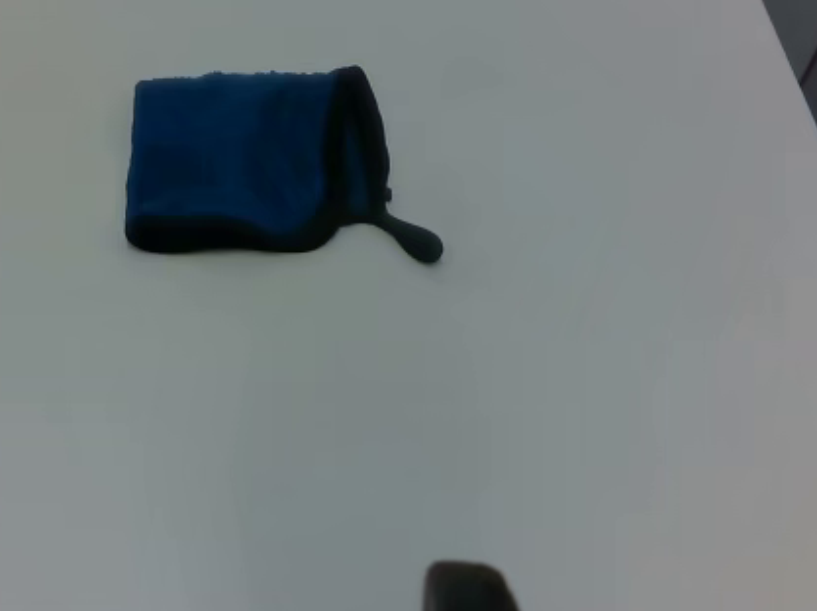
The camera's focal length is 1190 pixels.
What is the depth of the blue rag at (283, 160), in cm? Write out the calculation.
Real size ≈ 12.5 cm
Endpoints: (132, 155), (388, 164)
Apparent size = √((388 − 132)² + (164 − 155)²) = 256 px
Distance = focal length × real size ÷ apparent size = 1190 × 12.5 ÷ 256 = 58.1 cm
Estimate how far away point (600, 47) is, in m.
0.635
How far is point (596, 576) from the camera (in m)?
0.474
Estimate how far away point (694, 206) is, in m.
0.575
